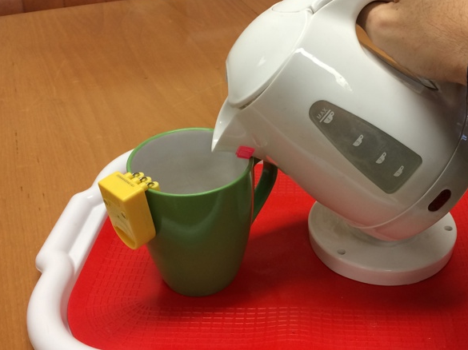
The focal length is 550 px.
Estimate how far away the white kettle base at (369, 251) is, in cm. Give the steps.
Endpoints: (309, 240), (452, 253)
Physical size ≈ 12.8 cm
Size in pixels = √((452 − 309)² + (253 − 240)²) = 144 px
Depth = focal length × physical size ÷ size in pixels = 550 × 12.8 ÷ 144 = 48.9 cm
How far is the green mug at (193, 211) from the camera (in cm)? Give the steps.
Endpoints: (202, 127), (202, 296)
Physical size ≈ 13.8 cm
Size in pixels = 296 − 127 = 169 px
Depth = focal length × physical size ÷ size in pixels = 550 × 13.8 ÷ 169 = 44.9 cm
